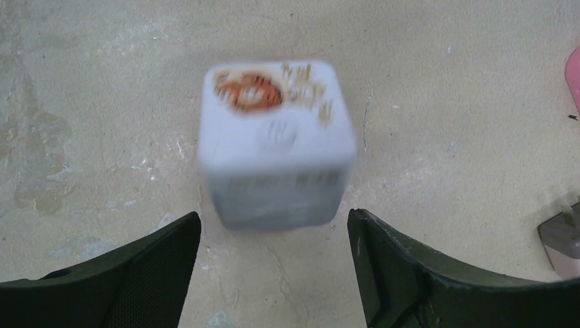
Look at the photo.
The distance between the lens and the point at (409, 222) is 19.3 centimeters.
Ranking the point at (404, 248) and the point at (347, 188) by depth, the farther comes out as the point at (347, 188).
The camera is separated from the point at (273, 110) by 10.6 centimeters.
The 3D distance between the point at (366, 84) and the point at (347, 188) comes to 6.4 centimeters.
Along the camera's viewing axis, the point at (109, 219) is 17.1 centimeters out.
The point at (366, 84) appears at a camera distance of 17.1 centimeters.
